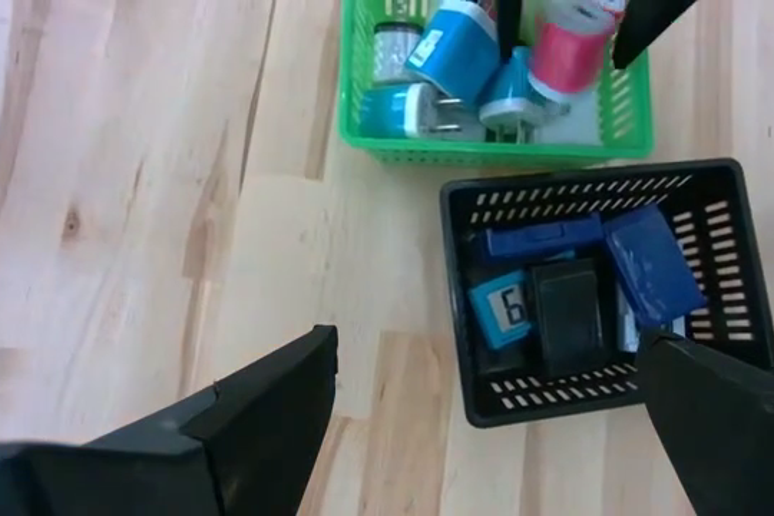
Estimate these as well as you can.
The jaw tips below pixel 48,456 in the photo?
No.
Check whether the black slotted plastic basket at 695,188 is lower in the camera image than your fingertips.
No.
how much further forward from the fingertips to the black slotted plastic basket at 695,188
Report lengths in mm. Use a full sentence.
To be level with the black slotted plastic basket at 695,188, the gripper must still advance 149mm.
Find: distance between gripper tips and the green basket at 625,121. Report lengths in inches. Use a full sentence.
Measured from the fingertips, the green basket at 625,121 is 7.5in away.
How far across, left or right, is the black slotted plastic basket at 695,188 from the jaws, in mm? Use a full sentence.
The horizontal offset in the image from the tool tip to the black slotted plastic basket at 695,188 is 122mm to the right.
